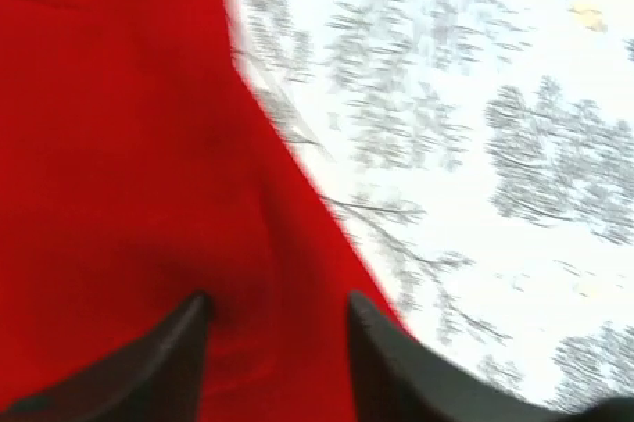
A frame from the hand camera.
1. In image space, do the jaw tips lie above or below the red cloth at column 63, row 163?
Below.
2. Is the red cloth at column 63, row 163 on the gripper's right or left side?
Left.
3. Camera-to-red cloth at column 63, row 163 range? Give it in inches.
Around 6.5 inches.
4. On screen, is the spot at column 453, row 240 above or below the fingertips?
Above.
